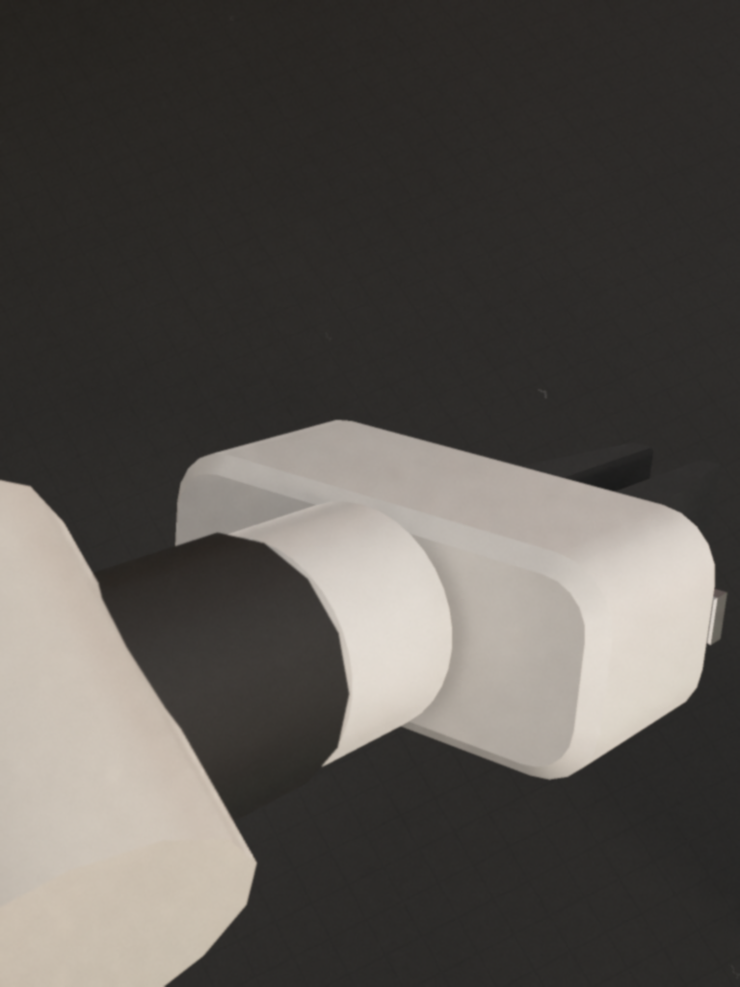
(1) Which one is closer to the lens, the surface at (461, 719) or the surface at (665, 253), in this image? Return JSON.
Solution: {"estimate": "surface at (461, 719)"}
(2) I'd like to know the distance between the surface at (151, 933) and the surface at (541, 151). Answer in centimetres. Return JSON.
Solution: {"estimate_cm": 49.1}
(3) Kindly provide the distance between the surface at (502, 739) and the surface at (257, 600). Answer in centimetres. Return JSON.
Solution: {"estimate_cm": 7.1}
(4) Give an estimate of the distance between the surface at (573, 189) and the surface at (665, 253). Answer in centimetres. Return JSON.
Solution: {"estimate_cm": 4.7}
